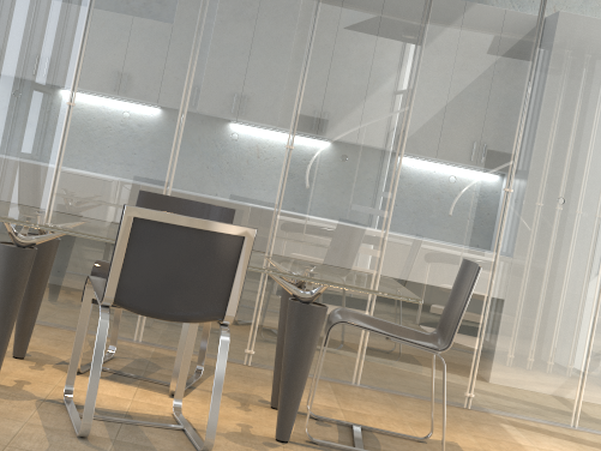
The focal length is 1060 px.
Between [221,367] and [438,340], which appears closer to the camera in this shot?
[221,367]

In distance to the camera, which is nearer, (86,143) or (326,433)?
(326,433)

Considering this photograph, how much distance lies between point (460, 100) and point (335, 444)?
2.46 m

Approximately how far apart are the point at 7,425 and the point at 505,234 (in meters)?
3.38

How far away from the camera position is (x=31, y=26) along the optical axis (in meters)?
6.23

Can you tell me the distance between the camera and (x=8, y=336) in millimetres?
4662

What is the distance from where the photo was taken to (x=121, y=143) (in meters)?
6.30

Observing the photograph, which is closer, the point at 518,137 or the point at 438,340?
the point at 438,340

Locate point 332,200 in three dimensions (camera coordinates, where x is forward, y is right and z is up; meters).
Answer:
(6.39, 0.19, 0.15)

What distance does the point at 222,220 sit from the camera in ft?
18.8

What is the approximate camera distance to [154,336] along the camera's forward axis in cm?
639

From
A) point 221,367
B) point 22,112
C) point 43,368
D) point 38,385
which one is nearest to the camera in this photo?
point 221,367

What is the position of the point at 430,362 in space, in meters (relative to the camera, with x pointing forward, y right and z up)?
(6.48, 0.77, -0.81)

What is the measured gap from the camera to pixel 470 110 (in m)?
6.41

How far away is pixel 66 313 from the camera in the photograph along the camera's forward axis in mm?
6324

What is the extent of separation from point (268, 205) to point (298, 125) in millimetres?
512

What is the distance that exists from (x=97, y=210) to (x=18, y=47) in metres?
1.09

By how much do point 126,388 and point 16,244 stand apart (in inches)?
38.0

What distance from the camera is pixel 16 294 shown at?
4624mm

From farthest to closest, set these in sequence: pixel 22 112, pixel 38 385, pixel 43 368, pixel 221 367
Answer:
1. pixel 22 112
2. pixel 43 368
3. pixel 38 385
4. pixel 221 367

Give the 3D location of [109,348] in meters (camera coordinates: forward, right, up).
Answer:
(5.81, -1.04, -0.67)

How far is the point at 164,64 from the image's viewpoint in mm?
6304

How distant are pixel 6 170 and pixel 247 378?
1885 mm
